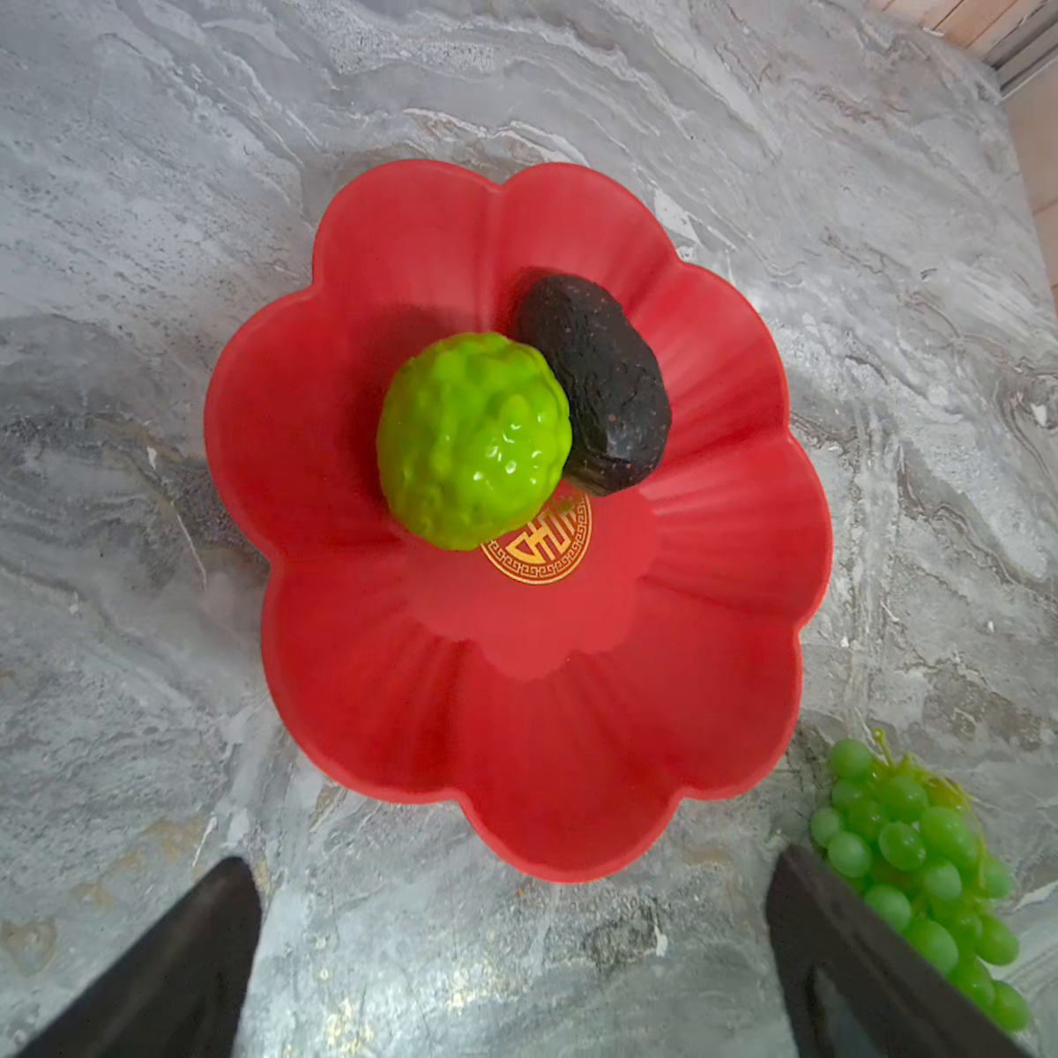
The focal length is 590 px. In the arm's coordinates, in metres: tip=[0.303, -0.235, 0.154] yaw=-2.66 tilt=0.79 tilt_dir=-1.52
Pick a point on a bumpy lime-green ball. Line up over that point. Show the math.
Bumpy lime-green ball: at (473, 431)
Going straight down, the gripper lands at: (384, 803)
Offset right in the picture ~ 0.018 m
Offset up in the picture ~ 0.103 m
Picture right, in the arm's axes = (cos(yaw), sin(yaw)) = (cos(-2.66), sin(-2.66)) = (-0.886, -0.463)
Picture up, in the arm's axes = (-sin(yaw), cos(yaw)) = (0.463, -0.886)
Move = offset right * picture right + offset up * picture up = 0.018 * (-0.886, -0.463) + 0.103 * (0.463, -0.886) = (0.032, -0.100) m
New position = tip + move = (0.303, -0.235) + (0.032, -0.100) = (0.335, -0.335) m
Length of the move = sqrt(0.032**2 + (-0.100)**2) = 0.105 m
Lined up to begin with (within 0.02 m)? 0.105 >= 0.02, so no
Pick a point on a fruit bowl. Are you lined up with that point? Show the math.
Fruit bowl: at (555, 677)
Going straight down, the gripper lands at: (384, 803)
Offset right in the picture ~ 0.082 m
Offset up in the picture ~ 0.036 m
Picture right, in the arm's axes = (cos(yaw), sin(yaw)) = (cos(-2.66), sin(-2.66)) = (-0.886, -0.463)
Picture up, in the arm's axes = (-sin(yaw), cos(yaw)) = (0.463, -0.886)
Move = offset right * picture right + offset up * picture up = 0.082 * (-0.886, -0.463) + 0.036 * (0.463, -0.886) = (-0.056, -0.070) m
New position = tip + move = (0.303, -0.235) + (-0.056, -0.070) = (0.247, -0.305) m
Length of the move = sqrt((-0.056)**2 + (-0.070)**2) = 0.090 m
Lined up (within 0.02 m)? 0.090 >= 0.02, so no
